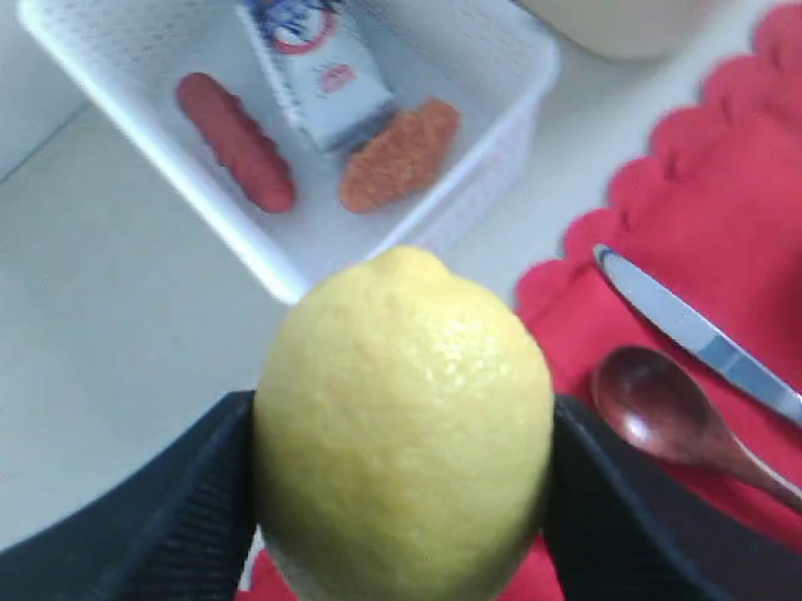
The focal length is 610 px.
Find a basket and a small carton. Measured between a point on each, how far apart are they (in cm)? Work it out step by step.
Basket: pixel (412, 188), depth ≈ 30.5 cm
Small carton: pixel (313, 70), depth ≈ 29.7 cm
Gap in the image plane ≈ 7.3 cm
Depth gap = 30.5 - 29.7 = 0.8 cm
Total distance = √(gap in the image plane² + depth gap²) = √(7.3² + 0.8²) = 7.3 cm
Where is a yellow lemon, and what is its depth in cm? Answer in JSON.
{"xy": [405, 431], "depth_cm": 9.1}
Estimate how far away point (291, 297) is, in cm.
22.9
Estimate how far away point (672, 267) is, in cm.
29.0
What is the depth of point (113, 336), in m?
0.334
